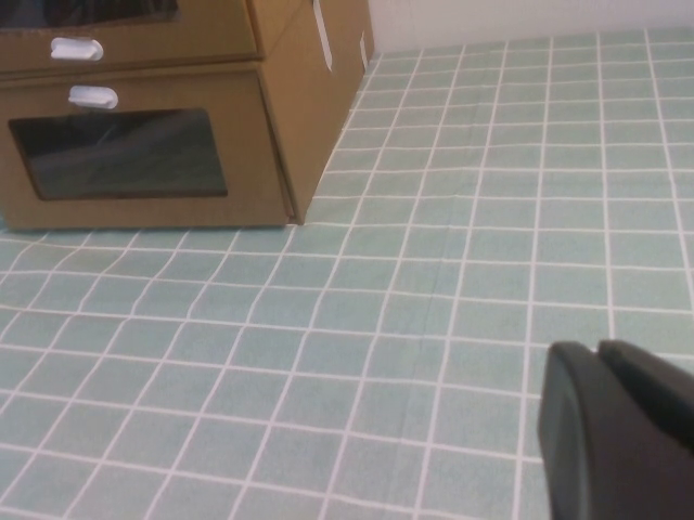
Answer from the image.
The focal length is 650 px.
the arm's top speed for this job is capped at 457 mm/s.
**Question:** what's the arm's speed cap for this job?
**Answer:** the arm's speed is capped at 457 mm/s.

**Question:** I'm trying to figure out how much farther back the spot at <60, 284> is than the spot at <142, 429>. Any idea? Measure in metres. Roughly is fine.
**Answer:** Roughly 0.13 meters farther from the camera.

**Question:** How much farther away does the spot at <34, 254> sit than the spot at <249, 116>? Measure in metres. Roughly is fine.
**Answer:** Something like 0.10 meters.

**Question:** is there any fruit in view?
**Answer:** no, no fruit here

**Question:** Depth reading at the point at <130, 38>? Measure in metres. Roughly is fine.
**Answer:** The camera is 0.46 meters from the point at <130, 38>.

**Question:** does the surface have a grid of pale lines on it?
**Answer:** yes, pale lines cross the greenish surface in a grid.

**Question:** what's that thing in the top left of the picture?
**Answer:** a brown box-like drawer unit

